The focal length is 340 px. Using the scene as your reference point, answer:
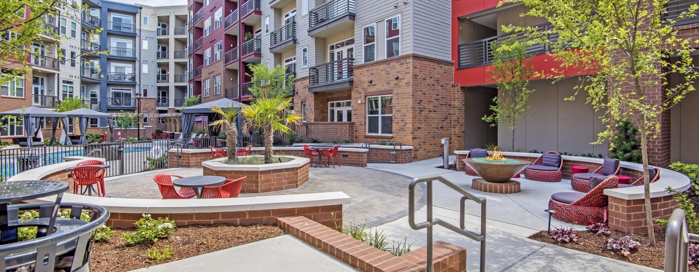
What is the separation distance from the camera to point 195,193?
6340mm

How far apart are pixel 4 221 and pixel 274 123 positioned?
6.97 metres

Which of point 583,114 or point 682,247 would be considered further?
point 583,114

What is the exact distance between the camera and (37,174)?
6426 millimetres

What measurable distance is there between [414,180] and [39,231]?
9.52 ft

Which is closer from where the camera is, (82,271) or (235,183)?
(82,271)

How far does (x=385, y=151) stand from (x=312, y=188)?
6.49 metres

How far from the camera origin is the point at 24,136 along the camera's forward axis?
25.8 meters

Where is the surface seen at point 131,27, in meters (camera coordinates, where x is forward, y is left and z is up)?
(41.94, 26.72, 13.27)

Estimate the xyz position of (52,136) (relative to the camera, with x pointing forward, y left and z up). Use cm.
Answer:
(2373, 2065, -7)

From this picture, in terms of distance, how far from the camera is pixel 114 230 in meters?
4.35

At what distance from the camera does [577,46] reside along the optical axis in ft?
17.8

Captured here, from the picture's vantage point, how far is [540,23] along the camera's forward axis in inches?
532

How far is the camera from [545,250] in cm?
449

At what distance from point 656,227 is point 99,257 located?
7.25 meters

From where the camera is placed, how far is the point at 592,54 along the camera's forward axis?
16.1ft

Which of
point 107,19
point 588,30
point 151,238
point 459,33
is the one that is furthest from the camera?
point 107,19

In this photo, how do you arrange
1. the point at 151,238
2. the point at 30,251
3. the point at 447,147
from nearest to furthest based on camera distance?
the point at 30,251 < the point at 151,238 < the point at 447,147

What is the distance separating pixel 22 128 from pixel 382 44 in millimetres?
29730

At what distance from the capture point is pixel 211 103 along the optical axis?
15297mm

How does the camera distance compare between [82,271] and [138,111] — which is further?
[138,111]

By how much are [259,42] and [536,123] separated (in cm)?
2055

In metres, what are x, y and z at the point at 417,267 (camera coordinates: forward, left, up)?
(3.21, -0.64, -1.23)
